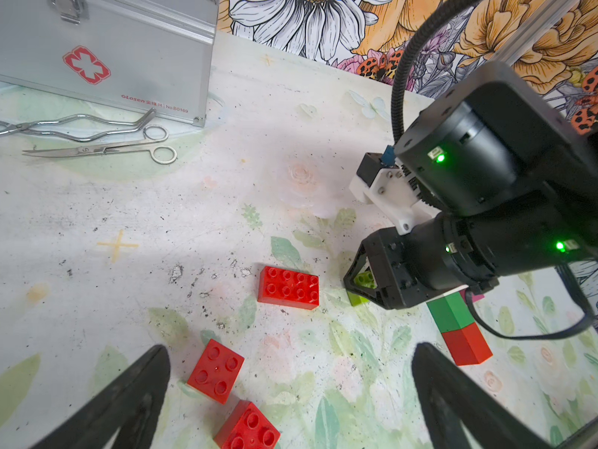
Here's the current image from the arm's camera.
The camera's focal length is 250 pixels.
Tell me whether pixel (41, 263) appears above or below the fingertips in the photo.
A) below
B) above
B) above
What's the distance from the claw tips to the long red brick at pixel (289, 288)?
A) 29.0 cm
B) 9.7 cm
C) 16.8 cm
C) 16.8 cm
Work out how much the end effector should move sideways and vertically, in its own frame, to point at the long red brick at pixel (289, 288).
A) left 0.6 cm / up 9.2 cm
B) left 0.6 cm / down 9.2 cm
B) left 0.6 cm / down 9.2 cm
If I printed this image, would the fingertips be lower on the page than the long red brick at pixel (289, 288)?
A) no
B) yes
B) yes
